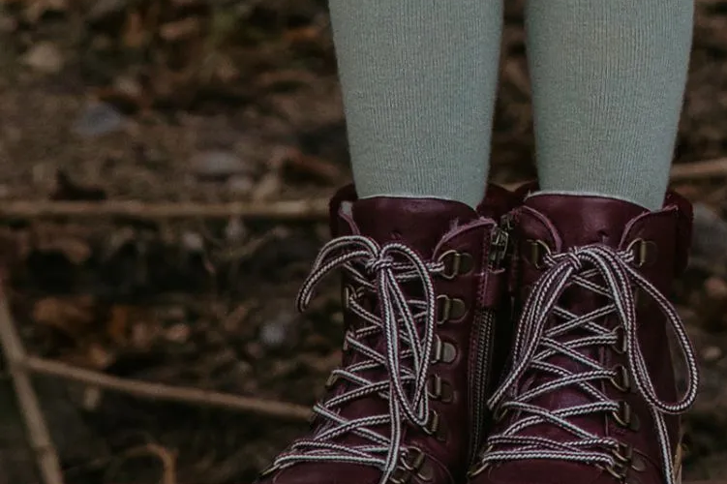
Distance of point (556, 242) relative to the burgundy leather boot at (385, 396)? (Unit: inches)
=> 3.4 inches
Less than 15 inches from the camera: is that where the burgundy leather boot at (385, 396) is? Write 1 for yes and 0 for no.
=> 0
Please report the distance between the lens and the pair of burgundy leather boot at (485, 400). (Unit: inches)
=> 37.3 inches
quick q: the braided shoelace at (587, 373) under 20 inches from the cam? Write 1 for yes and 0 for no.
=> 0
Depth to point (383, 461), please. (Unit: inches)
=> 35.1 inches
